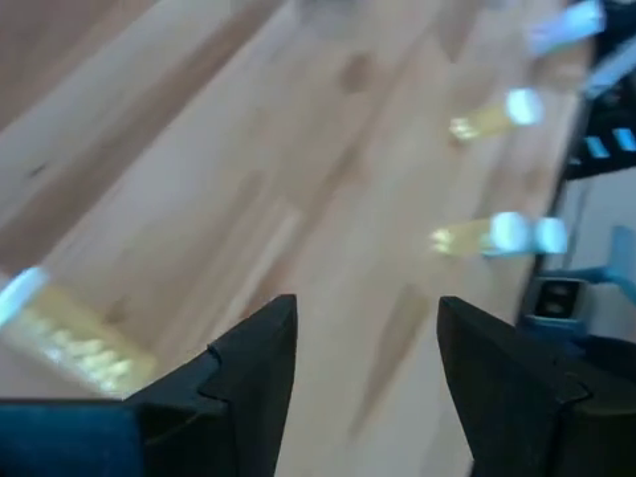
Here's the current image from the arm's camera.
Measured point to point, the surface at (257, 322) and the blurred yellow bottle @ (56, 325) are 0.148 m apart.
Measured point to point, the surface at (342, 367) and the surface at (290, 353) are 0.191 m apart.
Measured point to point, the surface at (573, 74) and the surface at (602, 453) are 0.586 m apart.
